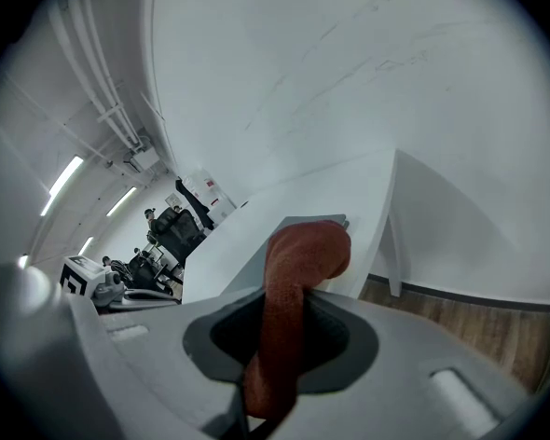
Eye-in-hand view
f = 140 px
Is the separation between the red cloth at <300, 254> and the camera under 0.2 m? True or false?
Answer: true
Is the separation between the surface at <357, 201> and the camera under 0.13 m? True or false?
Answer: false
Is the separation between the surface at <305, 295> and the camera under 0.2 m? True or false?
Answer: true
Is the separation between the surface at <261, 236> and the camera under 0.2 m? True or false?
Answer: false
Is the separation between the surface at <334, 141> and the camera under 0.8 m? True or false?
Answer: true
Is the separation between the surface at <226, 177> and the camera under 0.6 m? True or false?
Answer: false
